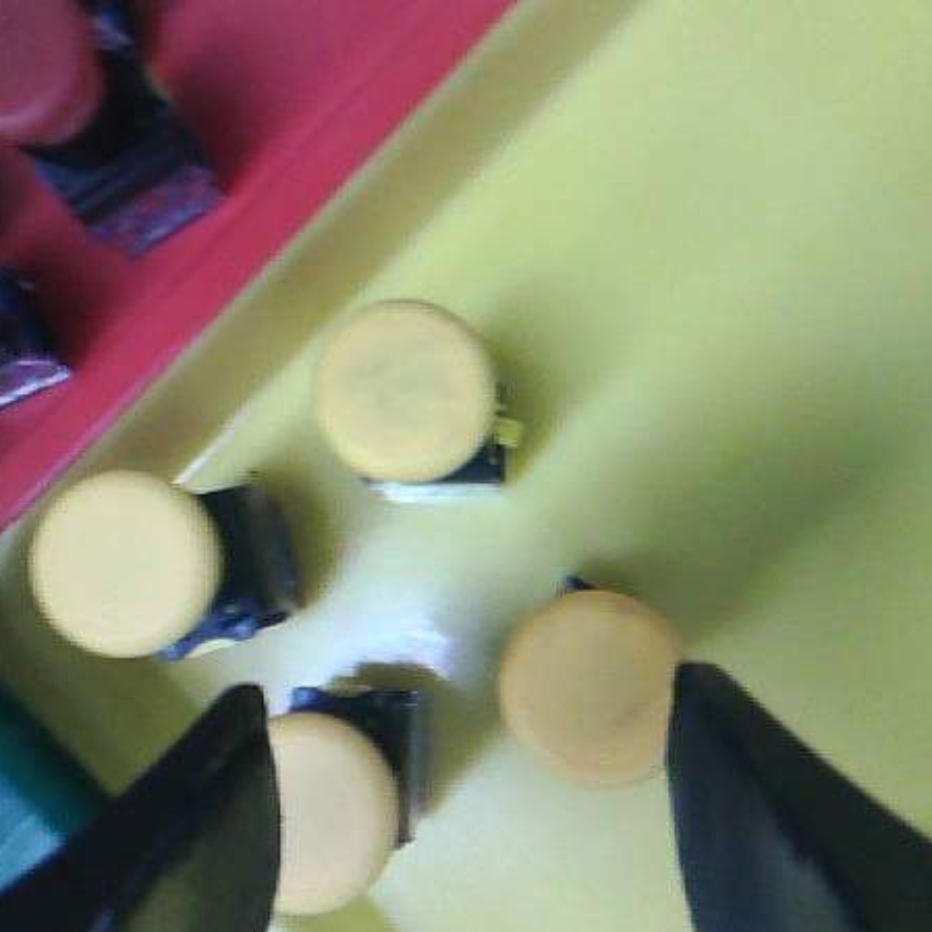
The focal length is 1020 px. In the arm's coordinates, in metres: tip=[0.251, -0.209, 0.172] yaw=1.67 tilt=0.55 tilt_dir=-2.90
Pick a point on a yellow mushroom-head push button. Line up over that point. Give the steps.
Yellow mushroom-head push button: at (588, 663)
Spot straight below the gripper: (523, 715)
Offset right in the picture ~ 0.013 m
Offset up in the picture ~ 0.011 m
Picture right, in the arm's axes = (cos(yaw), sin(yaw)) = (cos(1.67), sin(1.67)) = (-0.099, 0.995)
Picture up, in the arm's axes = (-sin(yaw), cos(yaw)) = (-0.995, -0.099)
Move = offset right * picture right + offset up * picture up = 0.013 * (-0.099, 0.995) + 0.011 * (-0.995, -0.099) = (-0.012, 0.012) m
Target = tip + move = (0.251, -0.209) + (-0.012, 0.012) = (0.239, -0.197) m
Length of the move = sqrt((-0.012)**2 + 0.012**2) = 0.017 m
Already lined up (within 0.02 m)? 0.017 < 0.02, so yes
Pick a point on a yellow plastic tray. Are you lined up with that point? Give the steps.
Yellow plastic tray: at (787, 260)
Spot straight below the gripper: (523, 715)
Offset right in the picture ~ 0.072 m
Offset up in the picture ~ 0.115 m
Picture right, in the arm's axes = (cos(yaw), sin(yaw)) = (cos(1.67), sin(1.67)) = (-0.099, 0.995)
Picture up, in the arm's axes = (-sin(yaw), cos(yaw)) = (-0.995, -0.099)
Move = offset right * picture right + offset up * picture up = 0.072 * (-0.099, 0.995) + 0.115 * (-0.995, -0.099) = (-0.122, 0.060) m
Target = tip + move = (0.251, -0.209) + (-0.122, 0.060) = (0.129, -0.149) m
Length of the move = sqrt((-0.122)**2 + 0.060**2) = 0.136 m
Lined up (within 0.02 m)? 0.136 >= 0.02, so no
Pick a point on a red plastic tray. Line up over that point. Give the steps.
Red plastic tray: at (289, 88)
Spot straight below the gripper: (523, 715)
Offset right in the picture ~ -0.063 m
Offset up in the picture ~ 0.173 m
Picture right, in the arm's axes = (cos(yaw), sin(yaw)) = (cos(1.67), sin(1.67)) = (-0.099, 0.995)
Picture up, in the arm's axes = (-sin(yaw), cos(yaw)) = (-0.995, -0.099)
Move = offset right * picture right + offset up * picture up = -0.063 * (-0.099, 0.995) + 0.173 * (-0.995, -0.099) = (-0.166, -0.080) m
Target = tip + move = (0.251, -0.209) + (-0.166, -0.080) = (0.085, -0.289) m
Length of the move = sqrt((-0.166)**2 + (-0.080)**2) = 0.184 m
Already lined up (within 0.02 m)? 0.184 >= 0.02, so no
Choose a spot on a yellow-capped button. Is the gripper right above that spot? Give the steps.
Yellow-capped button: at (123, 555)
Spot straight below the gripper: (523, 715)
Offset right in the picture ~ -0.078 m
Offset up in the picture ~ 0.034 m
Picture right, in the arm's axes = (cos(yaw), sin(yaw)) = (cos(1.67), sin(1.67)) = (-0.099, 0.995)
Picture up, in the arm's axes = (-sin(yaw), cos(yaw)) = (-0.995, -0.099)
Move = offset right * picture right + offset up * picture up = -0.078 * (-0.099, 0.995) + 0.034 * (-0.995, -0.099) = (-0.026, -0.081) m
Target = tip + move = (0.251, -0.209) + (-0.026, -0.081) = (0.225, -0.290) m
Length of the move = sqrt((-0.026)**2 + (-0.081)**2) = 0.085 m
Lined up (within 0.02 m)? 0.085 >= 0.02, so no
